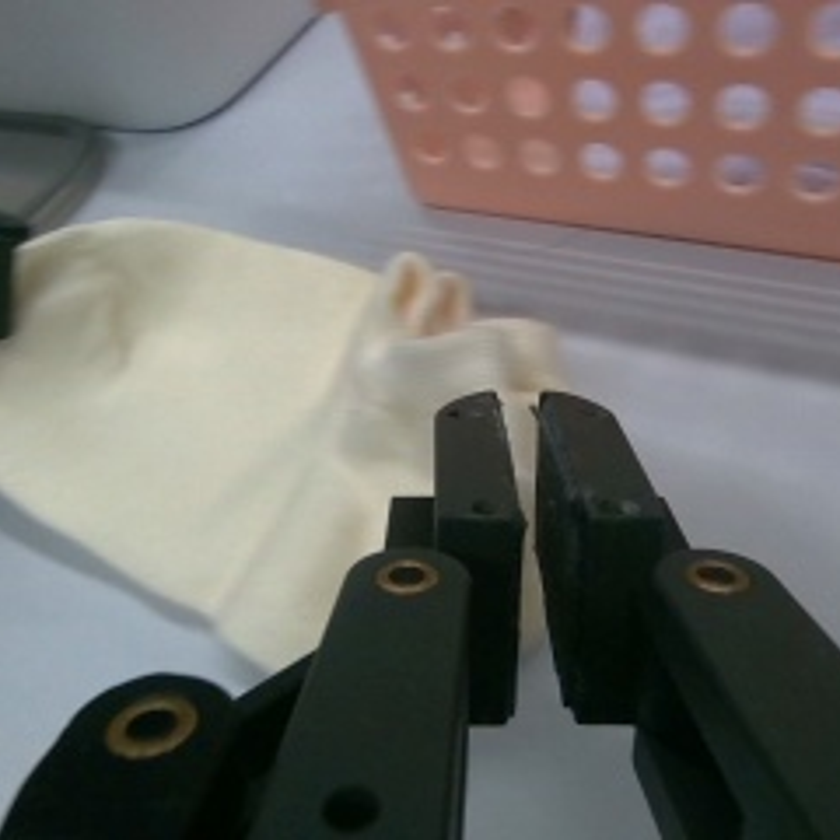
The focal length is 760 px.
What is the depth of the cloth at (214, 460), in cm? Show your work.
Physical size ≈ 8.1 cm
Opposite edges: (137, 579), (342, 266)
Size in the image = √((342 − 137)² + (579 − 266)²) = 374 px
Depth = focal length × physical size ÷ size in the image = 760 × 8.1 ÷ 374 = 16.5 cm
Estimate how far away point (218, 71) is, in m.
0.263
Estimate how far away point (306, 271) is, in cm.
17.8
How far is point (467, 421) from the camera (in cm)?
9.3
